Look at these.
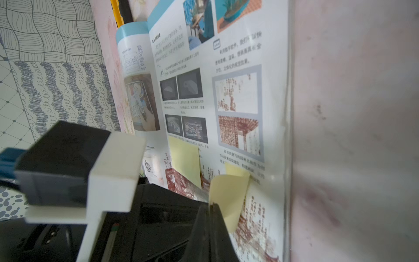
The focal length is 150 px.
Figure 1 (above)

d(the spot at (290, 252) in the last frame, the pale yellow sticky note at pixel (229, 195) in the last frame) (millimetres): 56
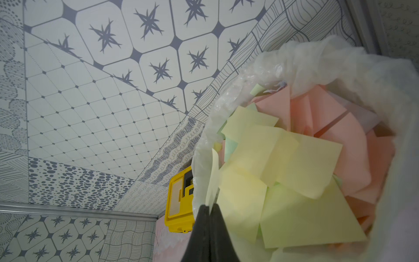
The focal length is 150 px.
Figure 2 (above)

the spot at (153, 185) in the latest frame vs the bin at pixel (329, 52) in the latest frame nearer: bin at pixel (329, 52) in the latest frame
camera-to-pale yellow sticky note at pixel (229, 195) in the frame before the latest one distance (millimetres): 113
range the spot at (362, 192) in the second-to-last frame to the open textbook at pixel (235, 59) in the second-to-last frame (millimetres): 96
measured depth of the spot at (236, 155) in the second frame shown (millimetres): 180
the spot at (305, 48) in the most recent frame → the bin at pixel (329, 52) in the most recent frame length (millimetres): 25
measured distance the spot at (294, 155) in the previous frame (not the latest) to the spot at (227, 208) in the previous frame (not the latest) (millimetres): 63
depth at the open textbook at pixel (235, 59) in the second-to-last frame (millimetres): 103
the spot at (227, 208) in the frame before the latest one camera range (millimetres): 115
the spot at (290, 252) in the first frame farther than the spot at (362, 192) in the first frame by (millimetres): 37
